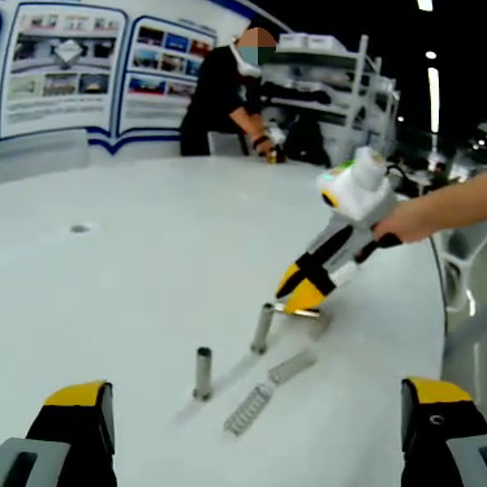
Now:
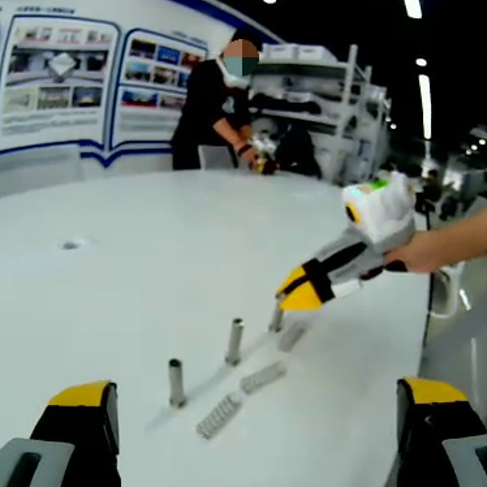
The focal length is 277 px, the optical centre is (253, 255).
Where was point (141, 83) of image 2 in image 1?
[148, 71]
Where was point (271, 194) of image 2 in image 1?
[282, 182]
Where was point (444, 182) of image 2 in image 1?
[450, 177]
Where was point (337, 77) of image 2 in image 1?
[347, 67]
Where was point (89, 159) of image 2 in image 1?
[95, 146]
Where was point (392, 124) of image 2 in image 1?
[399, 116]
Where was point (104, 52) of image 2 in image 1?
[112, 39]
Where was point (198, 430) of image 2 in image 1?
[227, 425]
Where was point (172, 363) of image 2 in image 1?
[200, 352]
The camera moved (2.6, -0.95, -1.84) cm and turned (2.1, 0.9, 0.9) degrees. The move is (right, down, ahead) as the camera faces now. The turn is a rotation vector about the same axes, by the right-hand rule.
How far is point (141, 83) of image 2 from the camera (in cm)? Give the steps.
Match in image 1: (148, 71)
Lens distortion: too large to triangulate
Depth by eye ≈ 191.3 cm
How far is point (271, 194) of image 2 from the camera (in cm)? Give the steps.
Match in image 1: (282, 182)
Lens distortion: small
Corrected for the turn = (282, 182) rotated by (-2.1, -0.9, -0.9) degrees = (276, 192)
Parallax in x = 276 - 271 = 5 px, too small to triangulate
Depth by eye ≈ 111.1 cm
